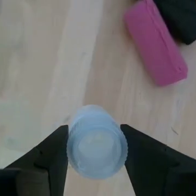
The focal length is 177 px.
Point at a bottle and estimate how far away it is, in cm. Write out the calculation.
Location: (96, 142)
Endpoints: (67, 142), (127, 142)
Apparent size = 127 − 67 = 60 px
True size ≈ 2.9 cm
Depth = focal length × true size ÷ apparent size = 177 × 2.9 ÷ 60 = 8.6 cm
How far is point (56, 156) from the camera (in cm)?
7.0
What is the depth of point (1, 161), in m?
0.238
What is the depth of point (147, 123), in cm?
23.8
